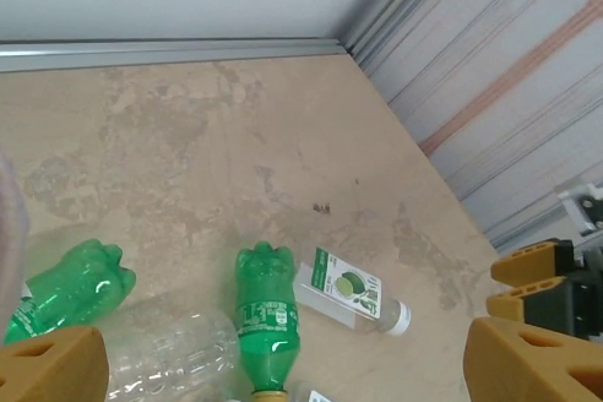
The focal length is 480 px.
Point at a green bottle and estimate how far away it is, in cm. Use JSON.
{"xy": [264, 310], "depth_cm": 44.3}
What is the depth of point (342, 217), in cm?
66.1
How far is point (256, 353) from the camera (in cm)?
42.8
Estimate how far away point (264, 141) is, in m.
0.666
